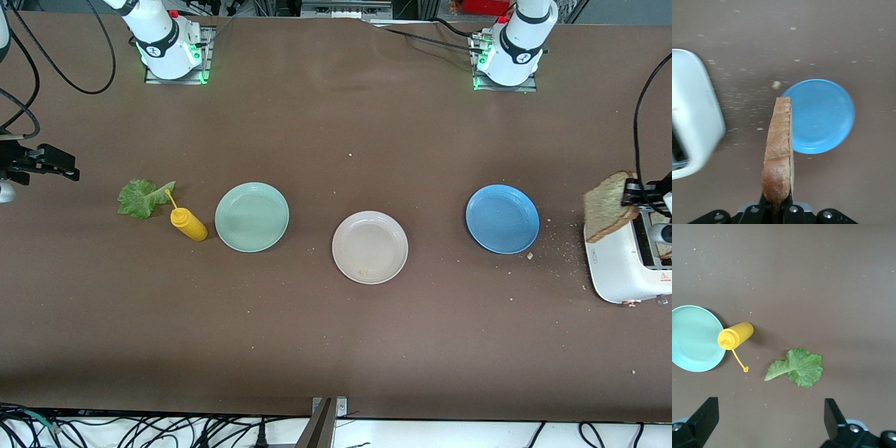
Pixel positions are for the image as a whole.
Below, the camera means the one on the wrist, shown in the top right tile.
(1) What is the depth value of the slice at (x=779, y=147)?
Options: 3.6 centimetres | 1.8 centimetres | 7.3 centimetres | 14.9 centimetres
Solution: 14.9 centimetres
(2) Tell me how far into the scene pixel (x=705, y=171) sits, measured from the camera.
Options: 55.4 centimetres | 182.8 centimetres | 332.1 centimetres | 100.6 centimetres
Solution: 55.4 centimetres
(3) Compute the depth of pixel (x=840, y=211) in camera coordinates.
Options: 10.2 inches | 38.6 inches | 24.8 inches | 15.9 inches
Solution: 24.8 inches
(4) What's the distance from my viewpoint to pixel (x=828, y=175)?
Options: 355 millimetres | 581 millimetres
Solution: 581 millimetres
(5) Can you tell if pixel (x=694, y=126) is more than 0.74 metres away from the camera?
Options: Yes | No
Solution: No
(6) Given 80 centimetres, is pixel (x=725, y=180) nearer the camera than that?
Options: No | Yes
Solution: Yes
